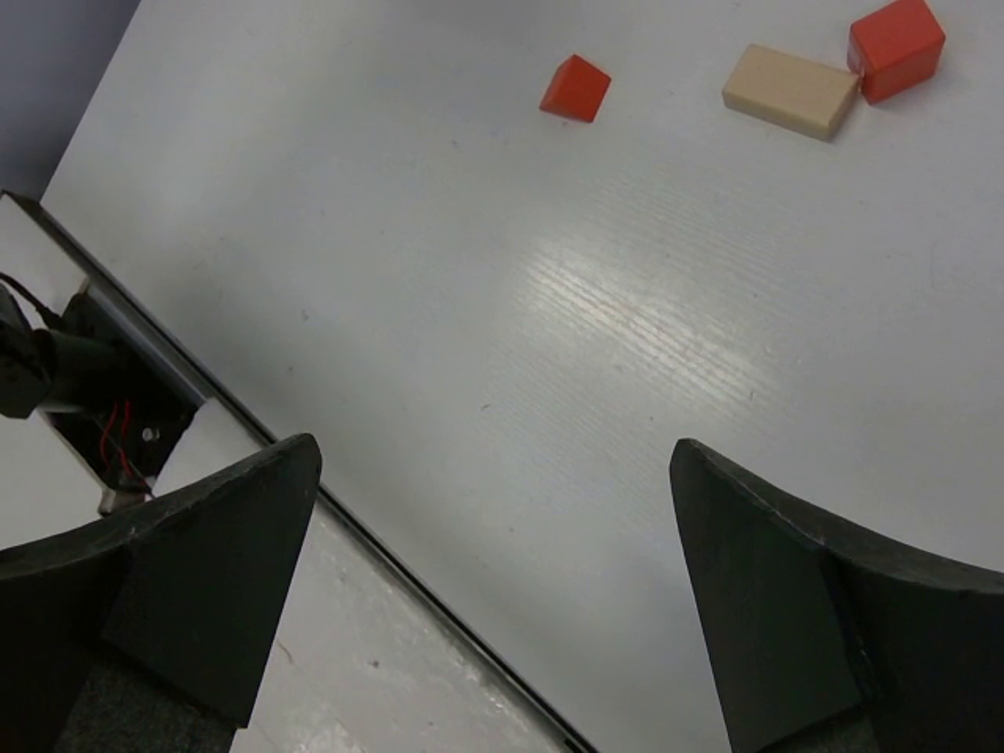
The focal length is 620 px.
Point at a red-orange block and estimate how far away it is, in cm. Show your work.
Pixel: (576, 90)
Endpoints: (564, 117), (591, 64)
Apparent size = sqrt((591 - 564)^2 + (117 - 64)^2) = 59 px
True size ≈ 3.4 cm
Depth = focal length * true size / apparent size = 620 * 3.4 / 59 = 35.7 cm
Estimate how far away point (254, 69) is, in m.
0.506
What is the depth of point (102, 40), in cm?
61.5
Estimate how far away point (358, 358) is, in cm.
41.3
